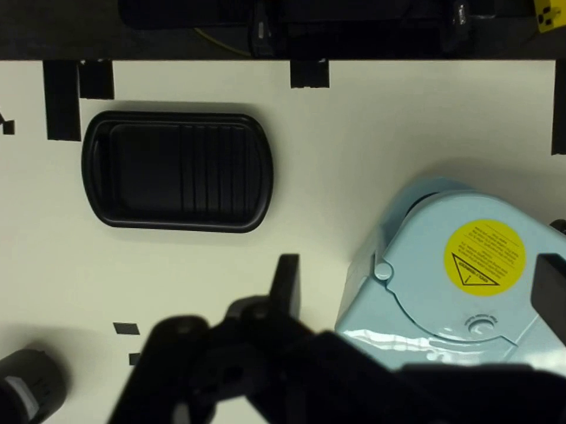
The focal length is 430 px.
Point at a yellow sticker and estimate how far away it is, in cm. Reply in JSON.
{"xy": [484, 251], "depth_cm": 36.1}
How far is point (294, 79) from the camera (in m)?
0.56
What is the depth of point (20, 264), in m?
0.65
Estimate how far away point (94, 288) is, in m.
0.64
